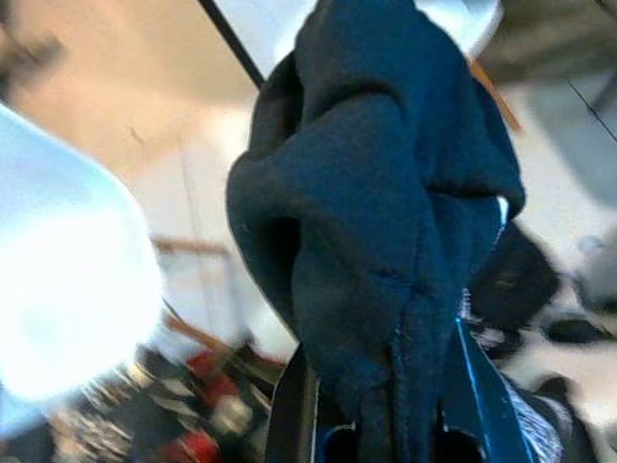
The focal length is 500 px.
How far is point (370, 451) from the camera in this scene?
2.48 inches

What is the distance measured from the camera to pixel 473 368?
6.9 cm

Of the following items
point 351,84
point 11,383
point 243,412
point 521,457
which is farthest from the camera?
point 11,383

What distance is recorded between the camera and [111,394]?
1.770ft

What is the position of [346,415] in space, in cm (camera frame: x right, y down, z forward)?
(0.5, 2.4, 6.5)

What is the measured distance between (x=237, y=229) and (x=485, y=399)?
4.8 centimetres

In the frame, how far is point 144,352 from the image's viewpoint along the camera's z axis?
566mm

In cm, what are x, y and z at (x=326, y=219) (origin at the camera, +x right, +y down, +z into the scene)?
(0.2, -0.2, 6.7)

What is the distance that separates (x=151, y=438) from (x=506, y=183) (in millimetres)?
445

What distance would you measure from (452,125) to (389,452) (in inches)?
2.36

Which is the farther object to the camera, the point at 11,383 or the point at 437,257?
the point at 11,383

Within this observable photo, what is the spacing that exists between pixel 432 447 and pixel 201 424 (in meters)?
0.432

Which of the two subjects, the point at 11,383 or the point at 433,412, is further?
the point at 11,383

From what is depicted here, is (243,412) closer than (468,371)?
No

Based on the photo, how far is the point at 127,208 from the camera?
995 millimetres

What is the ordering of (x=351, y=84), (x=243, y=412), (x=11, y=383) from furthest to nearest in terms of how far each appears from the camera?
(x=11, y=383), (x=243, y=412), (x=351, y=84)

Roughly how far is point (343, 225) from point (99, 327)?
1.051m

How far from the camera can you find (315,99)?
8.6cm

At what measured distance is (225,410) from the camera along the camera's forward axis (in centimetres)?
46.5

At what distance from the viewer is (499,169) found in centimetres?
9.6

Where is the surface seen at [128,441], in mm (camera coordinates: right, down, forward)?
(-164, 192, 464)

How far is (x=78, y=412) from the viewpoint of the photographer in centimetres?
54.6

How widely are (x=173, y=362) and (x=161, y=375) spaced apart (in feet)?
0.060
